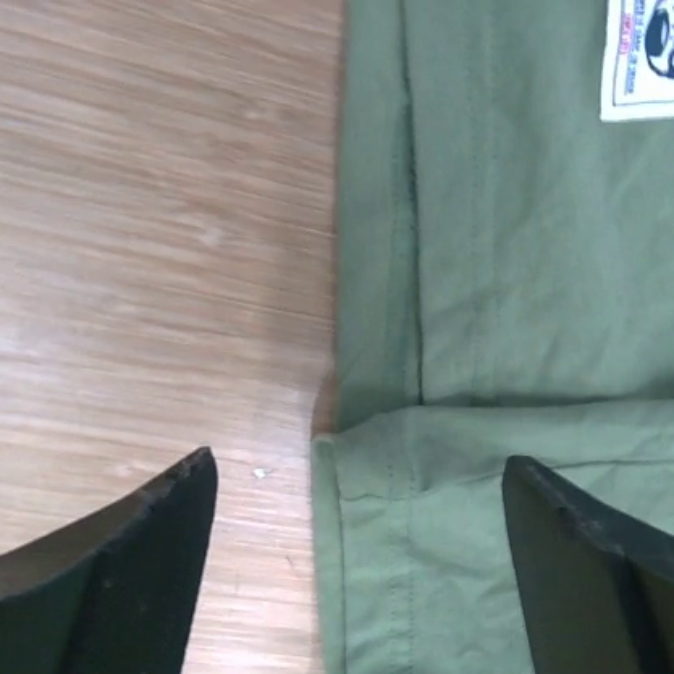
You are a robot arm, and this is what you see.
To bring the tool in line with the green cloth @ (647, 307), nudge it right.
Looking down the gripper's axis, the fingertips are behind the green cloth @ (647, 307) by 6.3 cm.
